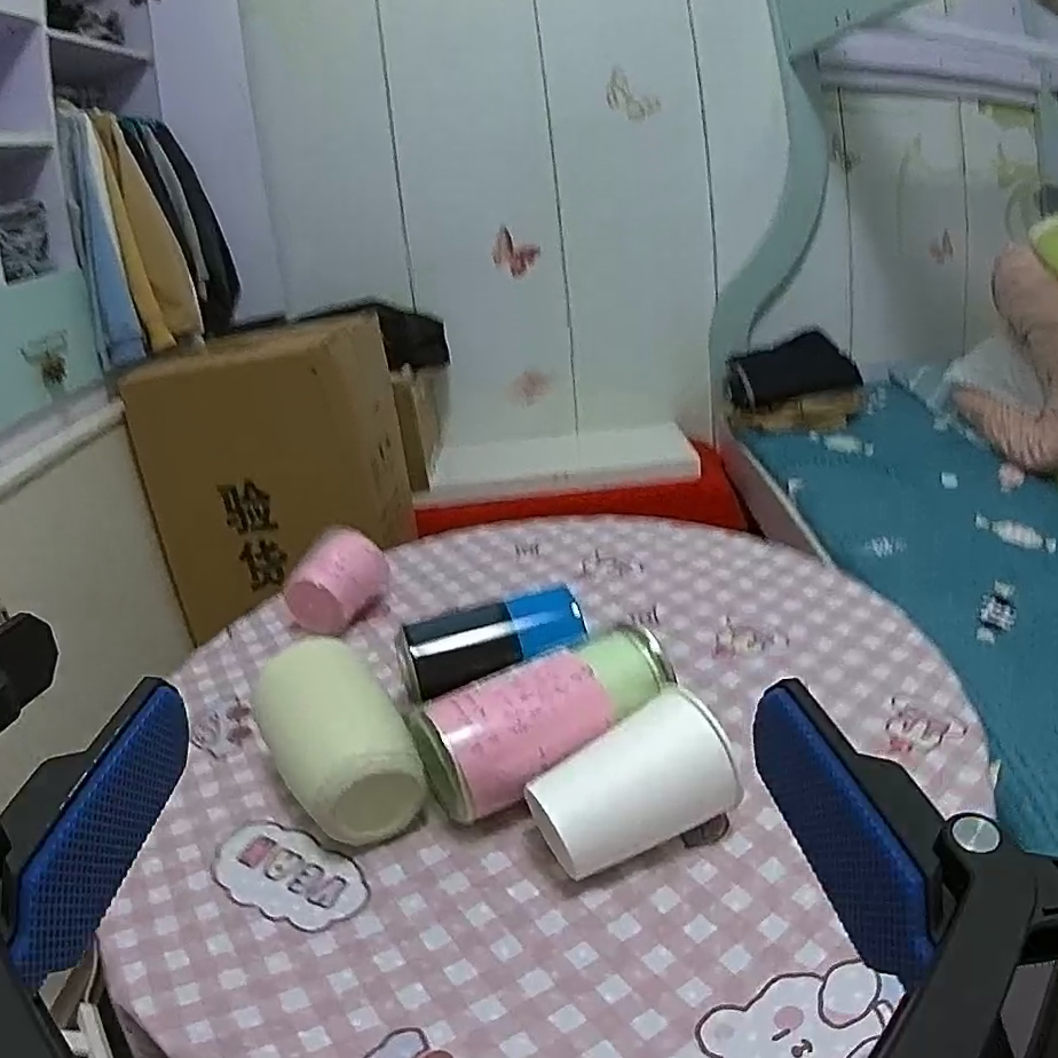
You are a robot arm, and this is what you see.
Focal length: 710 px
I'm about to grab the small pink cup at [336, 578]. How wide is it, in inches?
It measures about 3.6 in.
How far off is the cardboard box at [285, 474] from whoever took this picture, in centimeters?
Close to 120.7 cm.
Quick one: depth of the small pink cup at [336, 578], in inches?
It's roughly 20.9 in from the lens.
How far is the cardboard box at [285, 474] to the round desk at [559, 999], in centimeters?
Just about 105.8 cm.
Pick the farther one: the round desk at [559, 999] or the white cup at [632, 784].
Looks like the white cup.
